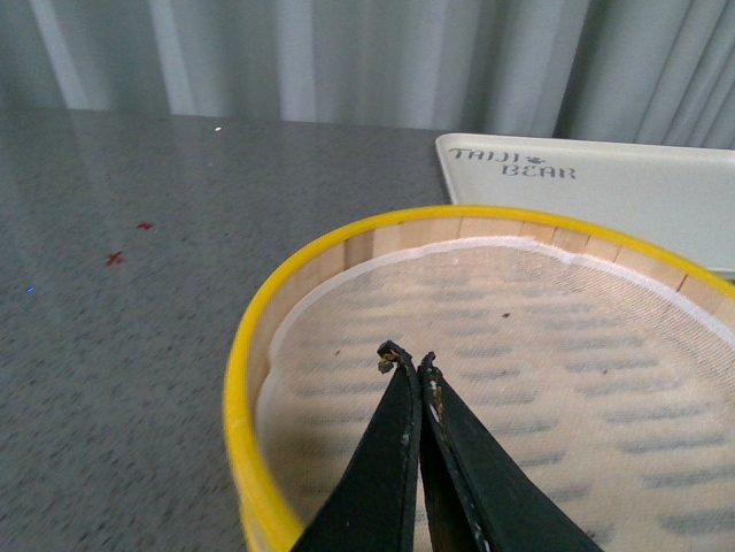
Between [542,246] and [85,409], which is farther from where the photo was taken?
[542,246]

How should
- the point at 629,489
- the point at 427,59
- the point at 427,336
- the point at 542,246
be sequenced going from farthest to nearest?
the point at 427,59
the point at 542,246
the point at 427,336
the point at 629,489

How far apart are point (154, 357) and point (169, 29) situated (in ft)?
1.51

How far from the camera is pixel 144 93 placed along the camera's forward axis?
605 mm

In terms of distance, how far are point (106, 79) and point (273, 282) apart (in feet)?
1.84

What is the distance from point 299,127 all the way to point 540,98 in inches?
12.07

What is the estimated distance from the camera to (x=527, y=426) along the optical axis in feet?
0.58

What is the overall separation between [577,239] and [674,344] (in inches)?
2.70

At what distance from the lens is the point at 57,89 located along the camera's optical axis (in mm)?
597

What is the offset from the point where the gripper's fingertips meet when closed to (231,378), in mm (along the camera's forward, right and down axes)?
(41, -51, 8)

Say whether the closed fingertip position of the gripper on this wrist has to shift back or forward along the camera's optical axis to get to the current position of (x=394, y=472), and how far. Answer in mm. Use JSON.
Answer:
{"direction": "back", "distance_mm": 35}

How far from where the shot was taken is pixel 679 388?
0.20 meters

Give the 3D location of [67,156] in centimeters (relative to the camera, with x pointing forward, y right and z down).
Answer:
(47.7, -31.5, -13.2)

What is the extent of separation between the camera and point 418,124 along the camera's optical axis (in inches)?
23.55

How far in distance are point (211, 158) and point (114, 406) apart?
347mm

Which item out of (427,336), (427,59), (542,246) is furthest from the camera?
(427,59)

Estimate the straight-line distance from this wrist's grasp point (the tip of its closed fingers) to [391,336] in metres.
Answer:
0.12

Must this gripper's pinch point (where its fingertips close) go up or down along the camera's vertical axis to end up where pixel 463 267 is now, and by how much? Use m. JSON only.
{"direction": "up", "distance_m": 0.030}

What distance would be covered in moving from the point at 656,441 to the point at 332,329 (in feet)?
0.46

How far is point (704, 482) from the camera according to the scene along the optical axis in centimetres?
16.1

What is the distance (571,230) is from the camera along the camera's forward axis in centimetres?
24.5

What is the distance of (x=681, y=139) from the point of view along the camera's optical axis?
59.2cm

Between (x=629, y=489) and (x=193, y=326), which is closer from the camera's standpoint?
(x=629, y=489)

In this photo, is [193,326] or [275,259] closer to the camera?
[193,326]

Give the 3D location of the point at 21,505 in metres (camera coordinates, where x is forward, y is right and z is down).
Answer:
(0.171, -0.130, 0.084)

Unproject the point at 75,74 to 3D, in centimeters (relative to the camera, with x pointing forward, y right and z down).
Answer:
(56.5, -36.3, -25.9)

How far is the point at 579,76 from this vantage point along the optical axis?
1.882 ft
